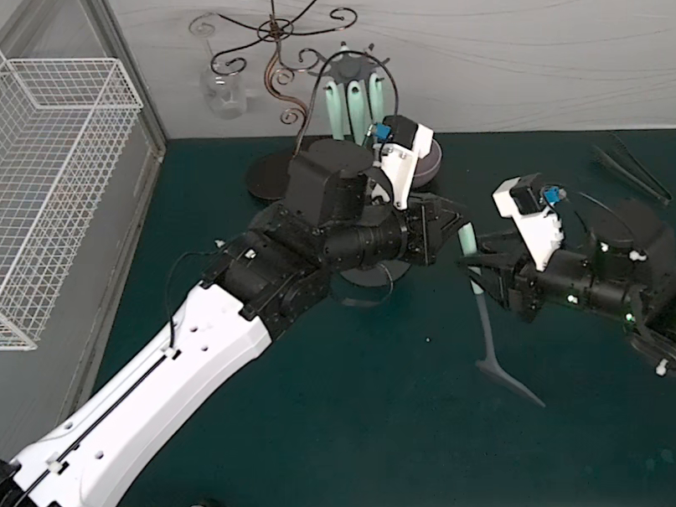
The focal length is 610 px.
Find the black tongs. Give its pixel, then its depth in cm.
(649, 185), 115.9 cm
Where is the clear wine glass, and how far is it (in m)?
(219, 90), 1.007 m
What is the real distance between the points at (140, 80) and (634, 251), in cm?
97.9
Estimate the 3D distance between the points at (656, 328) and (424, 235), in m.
0.228
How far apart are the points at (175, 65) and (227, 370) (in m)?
0.798
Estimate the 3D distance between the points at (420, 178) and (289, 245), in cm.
52.5
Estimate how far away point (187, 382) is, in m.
0.442
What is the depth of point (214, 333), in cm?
46.6
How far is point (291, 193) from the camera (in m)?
0.518
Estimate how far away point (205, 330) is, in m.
0.461
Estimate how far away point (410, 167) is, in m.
0.614
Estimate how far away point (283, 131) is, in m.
1.094
